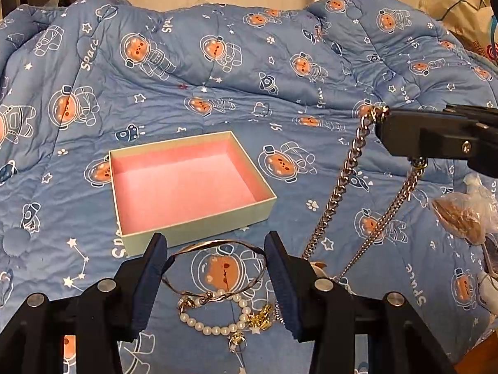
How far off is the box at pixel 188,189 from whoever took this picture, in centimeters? Somewhere near 38 centimeters.
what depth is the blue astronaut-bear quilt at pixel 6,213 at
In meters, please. Estimated at 0.29 meters.
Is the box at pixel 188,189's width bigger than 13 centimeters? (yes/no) yes
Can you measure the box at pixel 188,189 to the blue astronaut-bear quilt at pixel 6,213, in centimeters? Straight line: 30 centimeters.
